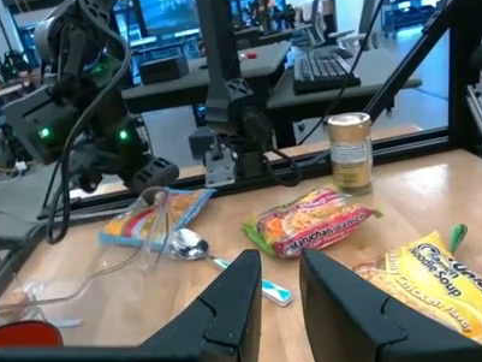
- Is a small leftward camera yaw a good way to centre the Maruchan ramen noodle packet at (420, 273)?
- no
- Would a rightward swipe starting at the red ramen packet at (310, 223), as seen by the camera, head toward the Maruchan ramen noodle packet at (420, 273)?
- yes
